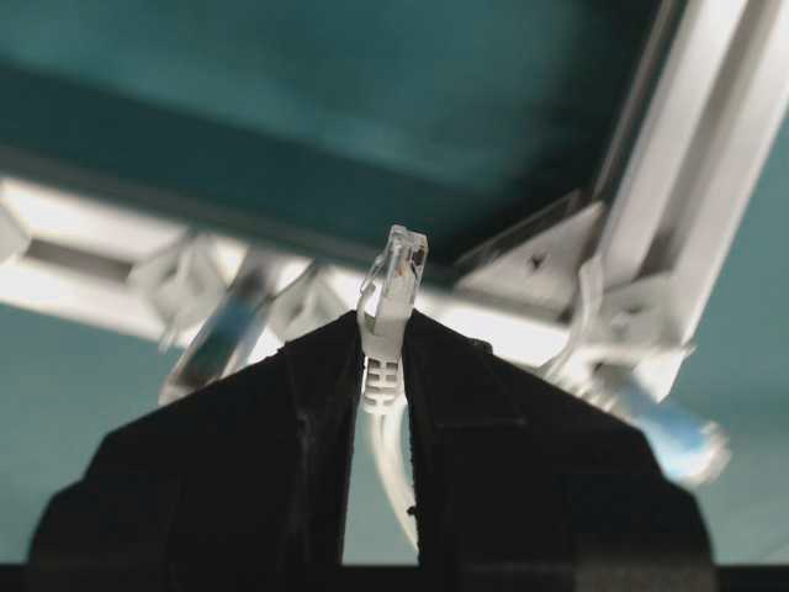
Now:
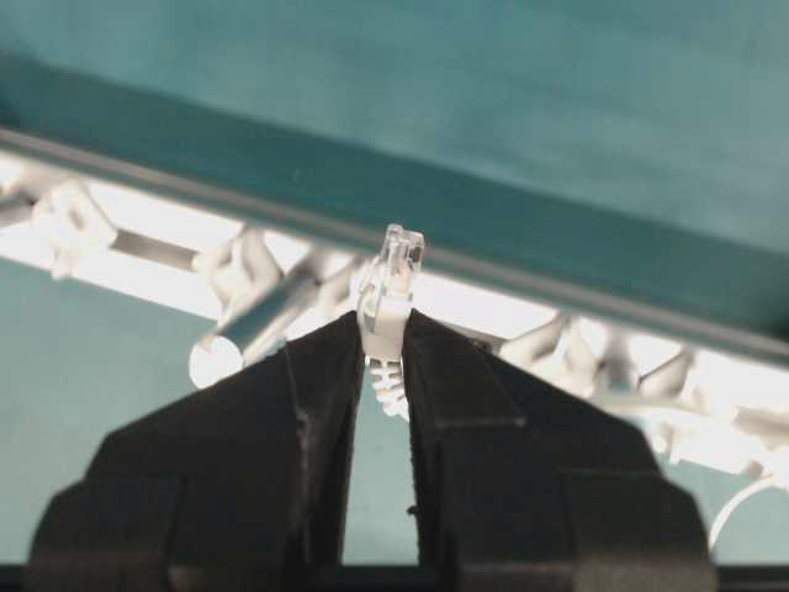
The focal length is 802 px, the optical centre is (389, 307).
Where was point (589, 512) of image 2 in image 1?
on the gripper
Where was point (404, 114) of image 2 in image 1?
[45, 35]
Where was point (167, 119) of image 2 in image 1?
out of view
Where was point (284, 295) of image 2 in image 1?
moved
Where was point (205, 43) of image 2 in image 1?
out of view
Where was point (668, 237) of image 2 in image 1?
[315, 164]
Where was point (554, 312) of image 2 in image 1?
[183, 232]
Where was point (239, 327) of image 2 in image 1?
moved
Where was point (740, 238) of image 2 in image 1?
[380, 165]
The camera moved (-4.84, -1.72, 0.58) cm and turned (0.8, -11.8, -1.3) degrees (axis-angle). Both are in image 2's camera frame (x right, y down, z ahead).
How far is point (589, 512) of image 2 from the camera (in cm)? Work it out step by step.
Match in image 1: it moves with the camera, so can't triangulate
Depth by eye ≈ 7.3 cm
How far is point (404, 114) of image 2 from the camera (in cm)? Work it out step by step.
Match in image 1: (45, 35)
Lens distortion: small
Without the rotation = (45, 35) rotated by (-0.8, 11.8, 1.3) degrees = (234, 58)
Disparity in x = 234 - 404 = -170 px
Pixels from centre = 234 - 389 = -155 px
Depth = (focal length * move right - pixels from centre * move ahead) / disparity = (802 * (-4.84) - (-155) * 0.58) / (-170) = (-3881.68 - (-89.9)) / (-170) = -3791.78 / (-170) = 22.3 cm
